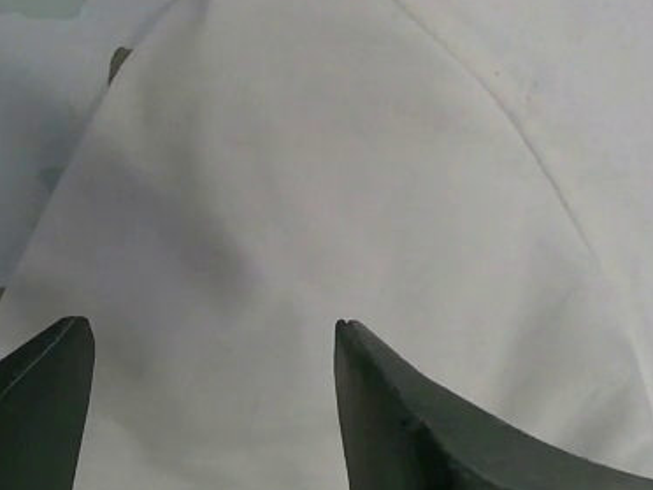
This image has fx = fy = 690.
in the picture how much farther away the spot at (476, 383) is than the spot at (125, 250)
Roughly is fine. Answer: 0.06 m.
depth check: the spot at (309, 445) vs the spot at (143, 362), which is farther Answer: The spot at (309, 445).
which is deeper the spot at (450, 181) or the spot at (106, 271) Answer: The spot at (450, 181).
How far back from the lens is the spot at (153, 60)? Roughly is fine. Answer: 0.15 m.
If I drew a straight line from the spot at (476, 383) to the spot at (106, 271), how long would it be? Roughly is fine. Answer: 0.12 m.
